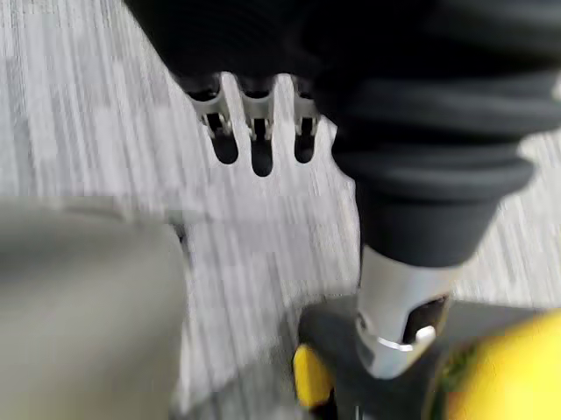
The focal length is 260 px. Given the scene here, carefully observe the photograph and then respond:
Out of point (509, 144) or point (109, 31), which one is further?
point (109, 31)

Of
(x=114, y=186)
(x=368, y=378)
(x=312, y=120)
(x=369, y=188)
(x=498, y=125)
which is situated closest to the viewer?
(x=498, y=125)

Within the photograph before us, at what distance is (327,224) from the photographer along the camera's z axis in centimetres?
64.3

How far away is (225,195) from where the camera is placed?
0.567 meters

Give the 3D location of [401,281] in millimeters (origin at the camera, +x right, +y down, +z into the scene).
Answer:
(44, 25, 104)

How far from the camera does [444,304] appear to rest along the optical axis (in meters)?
0.114

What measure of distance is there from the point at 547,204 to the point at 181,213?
3.981 feet

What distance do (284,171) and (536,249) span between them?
91.8cm

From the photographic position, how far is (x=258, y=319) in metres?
0.556

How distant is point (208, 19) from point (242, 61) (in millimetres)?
13

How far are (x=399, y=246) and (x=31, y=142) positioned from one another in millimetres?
630

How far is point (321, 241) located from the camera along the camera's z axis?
631 mm

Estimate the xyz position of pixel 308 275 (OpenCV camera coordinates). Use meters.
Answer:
(0.045, 0.130, 0.607)

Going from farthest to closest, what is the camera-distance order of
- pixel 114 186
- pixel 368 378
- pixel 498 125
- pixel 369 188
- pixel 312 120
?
pixel 114 186 > pixel 368 378 > pixel 312 120 > pixel 369 188 > pixel 498 125

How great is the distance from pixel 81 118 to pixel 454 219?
627mm

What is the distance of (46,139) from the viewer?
1.543 feet

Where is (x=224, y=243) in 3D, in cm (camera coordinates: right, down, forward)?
(-13.3, 5.3, 55.3)

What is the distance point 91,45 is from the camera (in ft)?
1.693

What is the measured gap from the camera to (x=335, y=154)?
0.271ft

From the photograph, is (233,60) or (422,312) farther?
(422,312)

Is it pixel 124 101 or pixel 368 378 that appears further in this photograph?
pixel 124 101

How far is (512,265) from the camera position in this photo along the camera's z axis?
849 mm

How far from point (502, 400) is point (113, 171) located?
0.620 m
